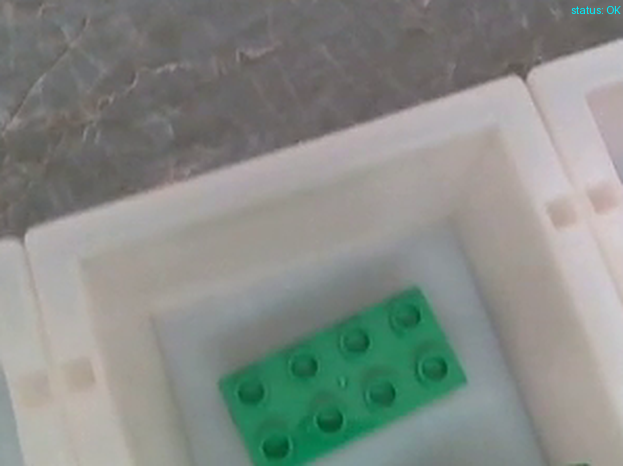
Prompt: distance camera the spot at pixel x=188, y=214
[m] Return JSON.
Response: {"answer_m": 0.185}

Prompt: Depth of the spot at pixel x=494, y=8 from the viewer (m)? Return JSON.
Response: {"answer_m": 0.283}

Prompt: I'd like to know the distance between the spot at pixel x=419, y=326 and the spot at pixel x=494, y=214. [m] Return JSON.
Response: {"answer_m": 0.040}

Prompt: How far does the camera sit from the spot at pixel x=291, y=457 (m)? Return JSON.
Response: {"answer_m": 0.220}

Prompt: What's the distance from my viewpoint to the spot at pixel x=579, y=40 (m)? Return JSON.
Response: {"answer_m": 0.279}

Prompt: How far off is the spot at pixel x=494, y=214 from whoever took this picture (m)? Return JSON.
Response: {"answer_m": 0.214}

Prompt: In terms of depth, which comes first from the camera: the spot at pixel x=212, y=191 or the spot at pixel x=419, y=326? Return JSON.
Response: {"answer": "spot at pixel x=212, y=191"}

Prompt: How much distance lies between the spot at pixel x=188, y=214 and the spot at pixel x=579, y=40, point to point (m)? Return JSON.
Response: {"answer_m": 0.165}

